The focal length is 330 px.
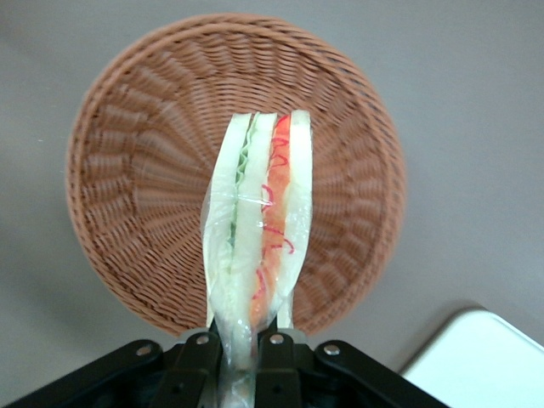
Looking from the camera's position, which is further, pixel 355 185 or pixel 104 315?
pixel 104 315

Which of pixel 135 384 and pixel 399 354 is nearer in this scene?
pixel 135 384

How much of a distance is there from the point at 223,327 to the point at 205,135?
22.4cm

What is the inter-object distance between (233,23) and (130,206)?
198 mm

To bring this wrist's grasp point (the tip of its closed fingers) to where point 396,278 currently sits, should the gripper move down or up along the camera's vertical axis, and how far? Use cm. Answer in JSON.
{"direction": "down", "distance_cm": 2.2}

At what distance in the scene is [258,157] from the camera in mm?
167

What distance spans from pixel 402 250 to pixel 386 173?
0.365 feet

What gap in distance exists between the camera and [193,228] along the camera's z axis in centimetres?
33.4

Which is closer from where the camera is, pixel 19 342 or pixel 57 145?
pixel 57 145

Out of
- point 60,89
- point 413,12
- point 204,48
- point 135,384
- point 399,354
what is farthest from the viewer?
point 399,354

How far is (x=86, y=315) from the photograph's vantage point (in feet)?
1.242

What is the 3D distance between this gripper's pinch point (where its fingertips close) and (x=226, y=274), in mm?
36

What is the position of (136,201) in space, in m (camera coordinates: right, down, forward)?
(-0.139, -0.007, 0.332)

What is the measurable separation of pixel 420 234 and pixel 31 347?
464mm

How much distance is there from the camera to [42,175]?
0.344 metres

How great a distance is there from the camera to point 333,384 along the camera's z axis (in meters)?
0.103

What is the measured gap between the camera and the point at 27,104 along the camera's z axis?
1.075 feet

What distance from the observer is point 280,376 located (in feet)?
0.295

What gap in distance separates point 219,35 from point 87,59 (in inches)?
5.86

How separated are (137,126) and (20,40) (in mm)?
140

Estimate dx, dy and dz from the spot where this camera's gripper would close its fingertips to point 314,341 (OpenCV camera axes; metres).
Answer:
(0.057, 0.098, 0.208)

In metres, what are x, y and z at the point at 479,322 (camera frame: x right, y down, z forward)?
(0.223, 0.124, 0.355)

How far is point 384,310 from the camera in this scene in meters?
0.360

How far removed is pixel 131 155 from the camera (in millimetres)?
321

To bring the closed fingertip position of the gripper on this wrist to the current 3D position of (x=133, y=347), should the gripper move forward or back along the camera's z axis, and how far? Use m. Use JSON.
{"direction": "back", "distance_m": 0.054}

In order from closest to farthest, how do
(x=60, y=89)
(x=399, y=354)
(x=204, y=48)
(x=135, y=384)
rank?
(x=135, y=384)
(x=204, y=48)
(x=60, y=89)
(x=399, y=354)

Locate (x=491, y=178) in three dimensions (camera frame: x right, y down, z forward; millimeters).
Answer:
(214, -30, 323)
